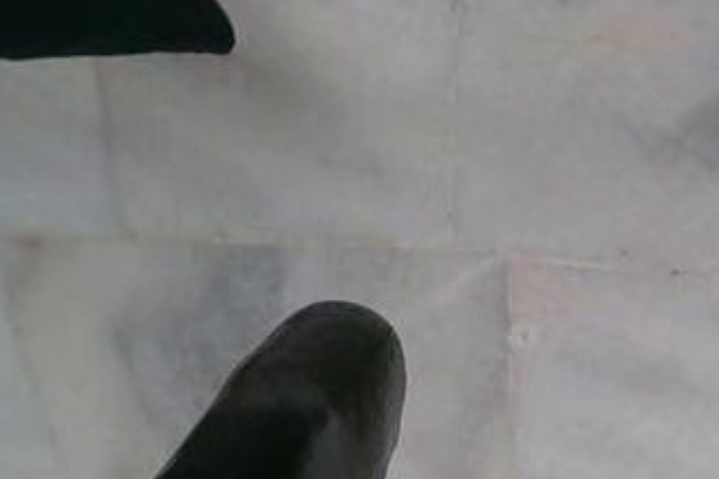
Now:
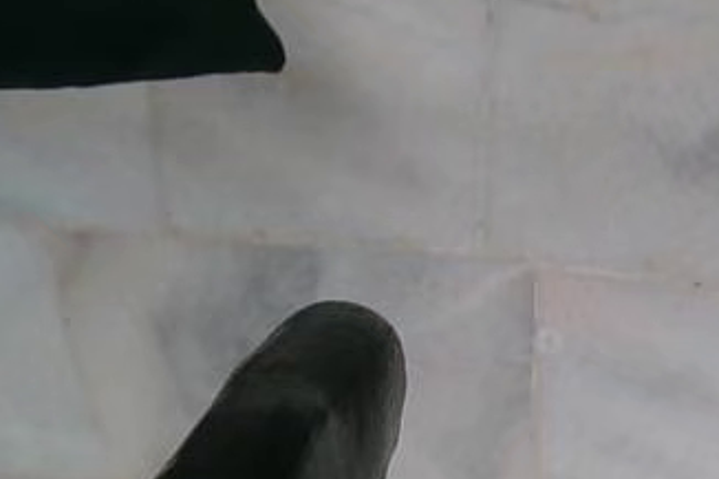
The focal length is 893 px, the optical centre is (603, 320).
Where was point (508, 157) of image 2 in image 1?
[477, 147]
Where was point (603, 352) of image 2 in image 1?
[580, 345]
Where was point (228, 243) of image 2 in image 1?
[187, 245]
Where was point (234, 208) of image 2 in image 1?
[192, 208]
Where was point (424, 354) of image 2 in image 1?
hidden
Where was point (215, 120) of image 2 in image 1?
[169, 116]
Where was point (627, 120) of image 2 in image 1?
[599, 106]
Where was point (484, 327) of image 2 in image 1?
[456, 324]
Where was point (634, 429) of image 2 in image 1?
[614, 423]
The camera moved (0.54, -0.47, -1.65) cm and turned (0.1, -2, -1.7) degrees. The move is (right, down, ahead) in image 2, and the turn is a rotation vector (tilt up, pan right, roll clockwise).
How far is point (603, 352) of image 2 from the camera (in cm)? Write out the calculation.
In image 1: (580, 345)
Lens distortion: small
Without the rotation = (580, 345) rotated by (-0.1, 2, 1.7) degrees = (610, 346)
Disparity in x = 610 - 603 = 7 px, too small to triangulate
Depth by eye ≈ 64.6 cm
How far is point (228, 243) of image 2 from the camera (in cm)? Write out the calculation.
In image 1: (187, 245)
Lens distortion: small
Without the rotation = (187, 245) rotated by (-0.1, 2, 1.7) degrees = (227, 236)
Disparity in y = 236 - 243 = -7 px, too small to triangulate
Depth by eye ≈ 67.0 cm
